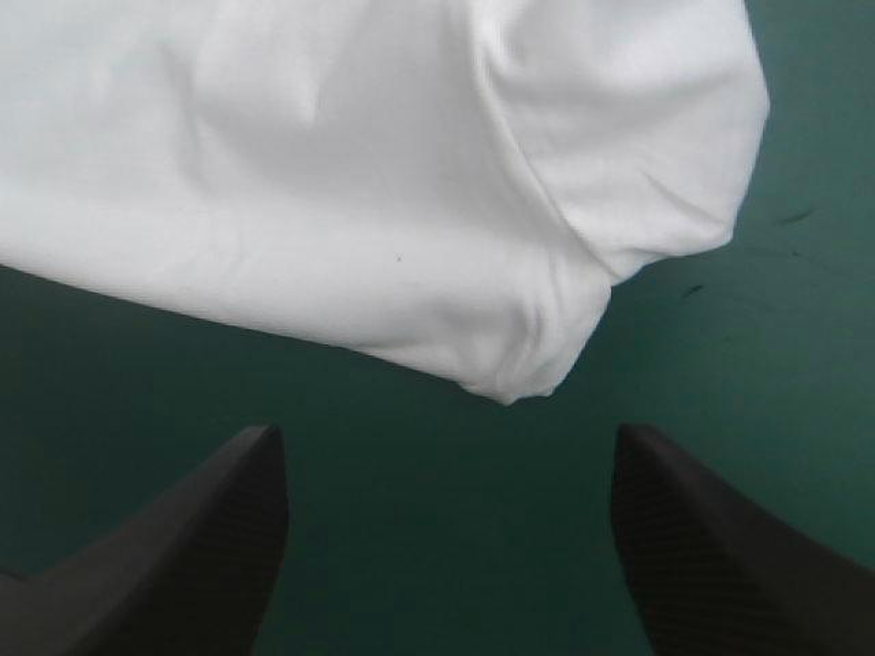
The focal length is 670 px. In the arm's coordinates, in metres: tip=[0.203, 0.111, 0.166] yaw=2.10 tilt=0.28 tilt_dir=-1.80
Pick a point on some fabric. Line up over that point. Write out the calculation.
Fabric: pixel (424, 185)
Going straight down, the gripper lands at: (496, 362)
Gap right in the picture ≈ -0.024 m
Gap up in the picture ≈ 0.051 m
Picture right, in the arm's axes = (cos(yaw), sin(yaw)) = (cos(2.10), sin(2.10)) = (-0.505, 0.863)
Picture up, in the arm's axes = (-sin(yaw), cos(yaw)) = (-0.863, -0.505)
Move = gap right × picture right + gap up × picture up = -0.024 × (-0.505, 0.863) + 0.051 × (-0.863, -0.505) = (-0.032, -0.046) m
Goal = tip + move = (0.203, 0.111) + (-0.032, -0.046) = (0.171, 0.065) m
Length of the move = √((-0.032)² + (-0.046)²) = 0.056 m
Already lined up (within 0.02 m)? 0.056 ≥ 0.02, so no
